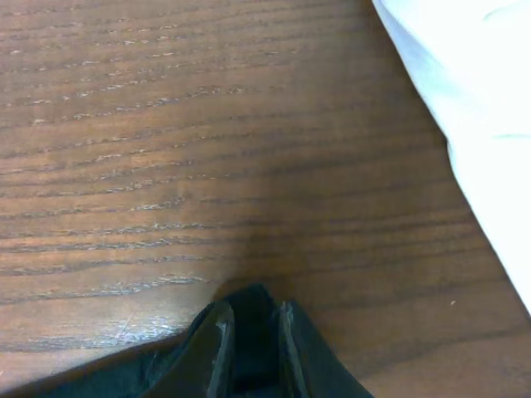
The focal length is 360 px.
Lining up with the white cloth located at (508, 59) — what's the left/right and up/down move for the gripper?
[1] left 0.086m / down 0.064m
[2] left 0.086m / up 0.064m
[3] right 0.086m / up 0.064m
[4] right 0.086m / down 0.064m
=> [3]
Lining up with the black garment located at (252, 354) — what's the left/right and up/down move for the gripper?
[1] left 0.001m / up 0.031m
[2] left 0.001m / down 0.031m
=> [2]
At what distance from the camera does the black garment appear?
[1] 0.125m
[2] 0.180m
=> [1]
remaining TCP advance to the white cloth?
[1] 0.092m
[2] 0.058m
=> [2]
